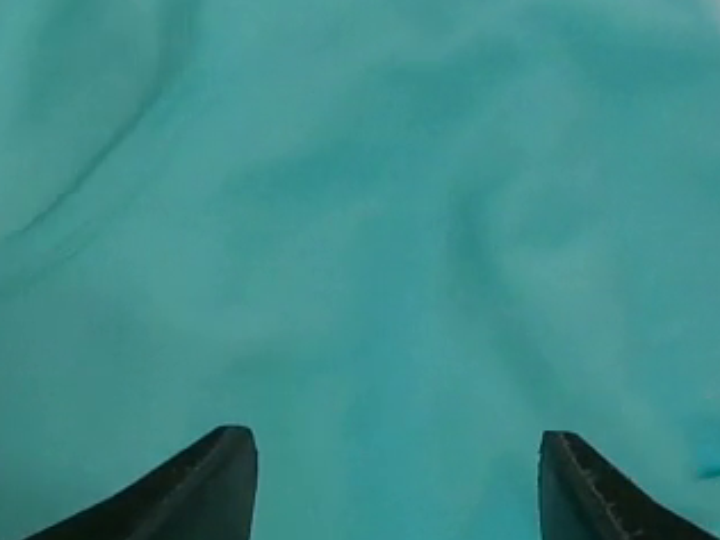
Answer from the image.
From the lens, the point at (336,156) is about 0.320m away.
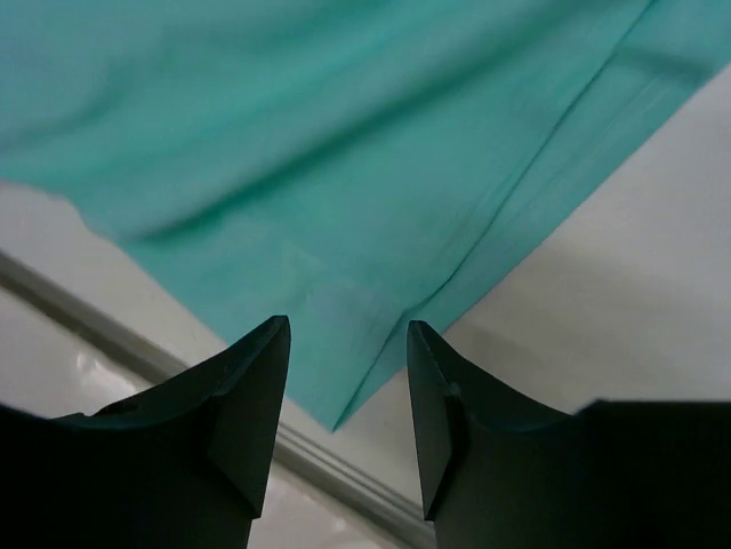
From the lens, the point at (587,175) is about 0.175m away.
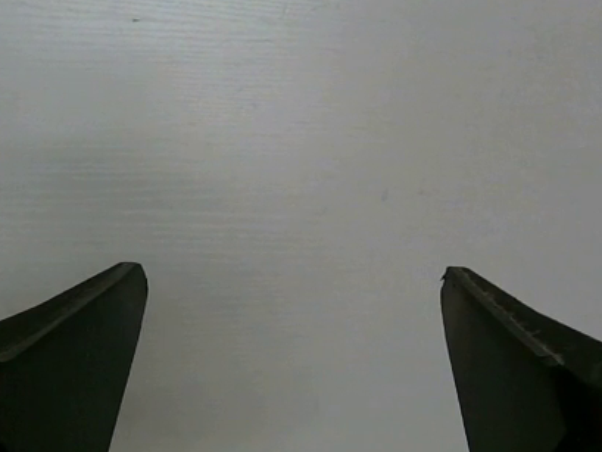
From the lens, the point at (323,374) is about 0.370m away.
